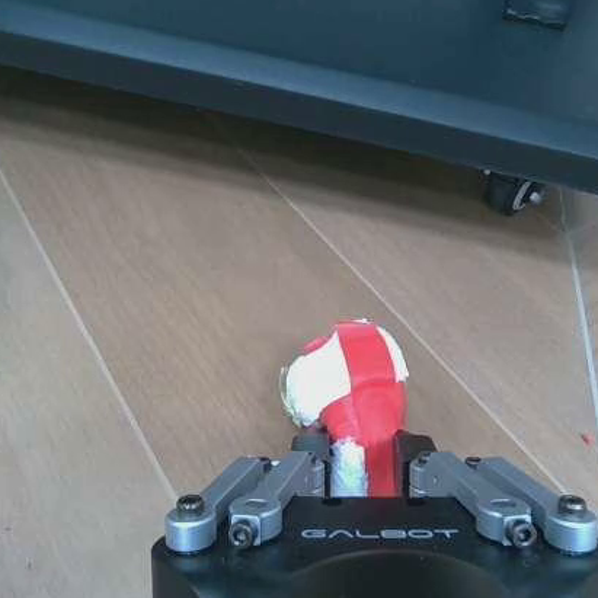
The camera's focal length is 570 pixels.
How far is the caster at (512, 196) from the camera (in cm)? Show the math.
Real size ≈ 3.5 cm
Edge pixels: (484, 190), (538, 202)
Size in the image = √((538 - 484)² + (202 - 190)²) = 55 px
Distance = focal length · real size / size in the image = 570 · 3.5 / 55 = 36.3 cm
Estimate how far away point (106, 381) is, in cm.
26.0
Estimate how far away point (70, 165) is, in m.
0.356
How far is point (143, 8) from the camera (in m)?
0.312
